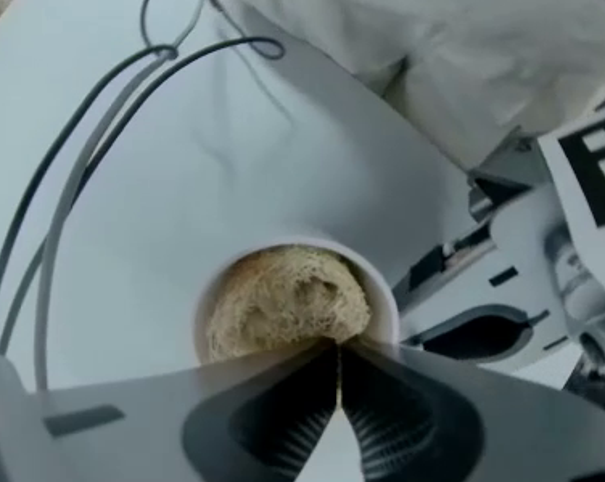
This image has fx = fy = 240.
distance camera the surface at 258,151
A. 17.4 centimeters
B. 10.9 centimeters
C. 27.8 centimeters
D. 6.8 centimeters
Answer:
A
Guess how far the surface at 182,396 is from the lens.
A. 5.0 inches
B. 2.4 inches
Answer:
B
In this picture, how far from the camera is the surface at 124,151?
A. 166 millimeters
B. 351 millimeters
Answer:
A
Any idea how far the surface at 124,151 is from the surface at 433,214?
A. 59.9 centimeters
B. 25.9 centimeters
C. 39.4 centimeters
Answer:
B
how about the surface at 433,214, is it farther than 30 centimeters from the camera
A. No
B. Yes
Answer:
A
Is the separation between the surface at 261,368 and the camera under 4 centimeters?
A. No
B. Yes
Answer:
A
